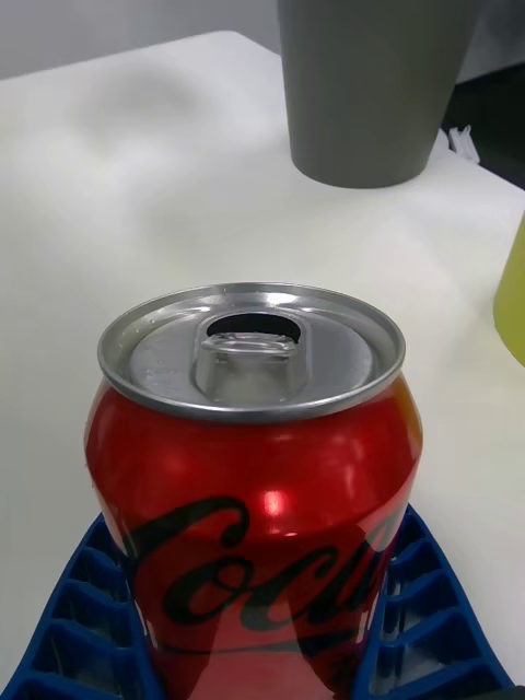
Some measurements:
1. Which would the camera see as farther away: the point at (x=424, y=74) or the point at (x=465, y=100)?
point at (x=465, y=100)
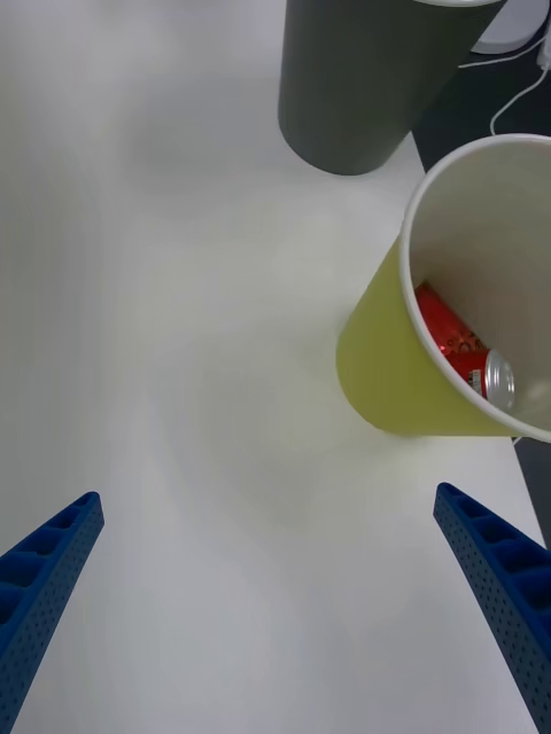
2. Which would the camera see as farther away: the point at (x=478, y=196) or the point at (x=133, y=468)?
point at (x=133, y=468)
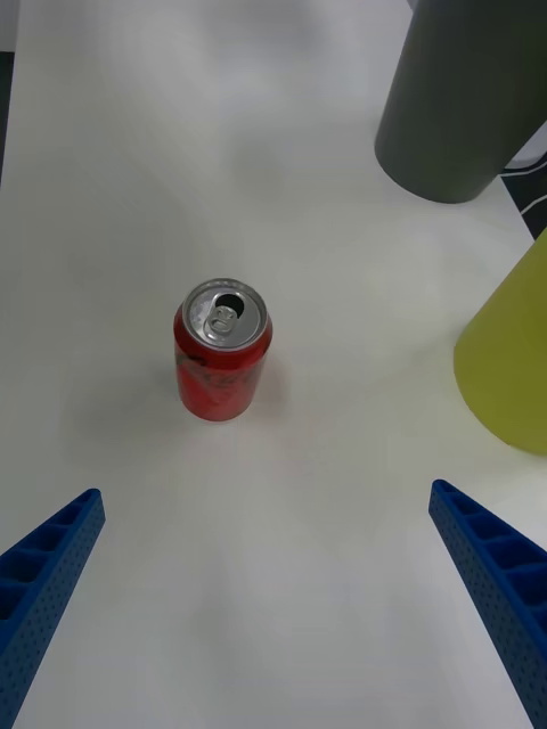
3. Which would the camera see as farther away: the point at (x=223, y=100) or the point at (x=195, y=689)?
point at (x=223, y=100)
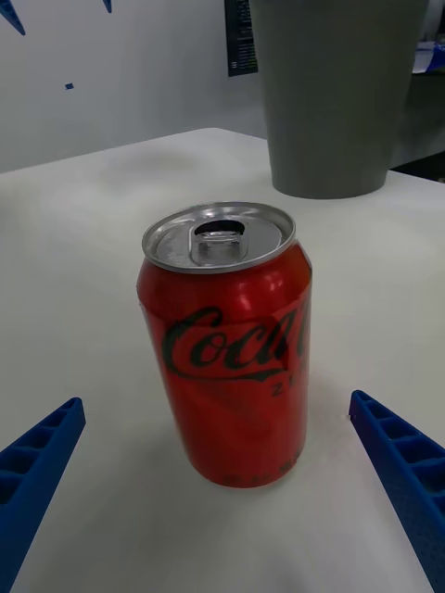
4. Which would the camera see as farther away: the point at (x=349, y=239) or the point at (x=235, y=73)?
point at (x=235, y=73)
